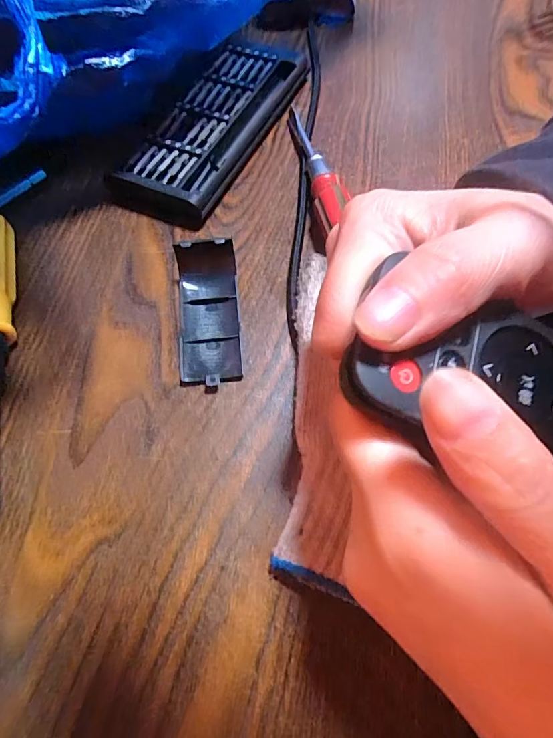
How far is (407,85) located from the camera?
0.302m

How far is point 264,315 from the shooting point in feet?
0.731

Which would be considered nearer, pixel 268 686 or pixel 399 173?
pixel 268 686

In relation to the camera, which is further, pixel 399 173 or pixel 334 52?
pixel 334 52

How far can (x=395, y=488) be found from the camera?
99 millimetres

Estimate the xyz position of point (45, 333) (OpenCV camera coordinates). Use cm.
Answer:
(-11.6, -1.8, 22.1)

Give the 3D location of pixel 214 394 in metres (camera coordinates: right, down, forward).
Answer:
(-0.029, 0.012, 0.204)

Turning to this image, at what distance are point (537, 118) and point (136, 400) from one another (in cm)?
30.2

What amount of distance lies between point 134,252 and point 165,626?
0.604 feet

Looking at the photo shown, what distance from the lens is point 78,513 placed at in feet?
0.590

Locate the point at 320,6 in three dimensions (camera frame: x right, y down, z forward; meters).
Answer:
(0.033, -0.272, 0.330)

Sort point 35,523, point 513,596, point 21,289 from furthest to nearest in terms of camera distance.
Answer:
point 21,289
point 35,523
point 513,596

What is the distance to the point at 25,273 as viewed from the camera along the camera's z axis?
23.8 cm

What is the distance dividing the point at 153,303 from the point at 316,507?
132 millimetres

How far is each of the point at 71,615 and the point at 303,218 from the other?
216mm

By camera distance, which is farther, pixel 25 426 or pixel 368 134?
pixel 368 134

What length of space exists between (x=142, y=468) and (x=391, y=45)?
346 mm

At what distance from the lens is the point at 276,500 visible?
180 mm

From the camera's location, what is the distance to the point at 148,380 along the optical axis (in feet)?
0.679

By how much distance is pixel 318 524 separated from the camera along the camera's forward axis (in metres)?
0.163

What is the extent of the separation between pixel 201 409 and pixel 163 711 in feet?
0.363

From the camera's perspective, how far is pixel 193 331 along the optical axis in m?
0.217

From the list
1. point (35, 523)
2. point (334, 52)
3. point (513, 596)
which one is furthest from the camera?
point (334, 52)
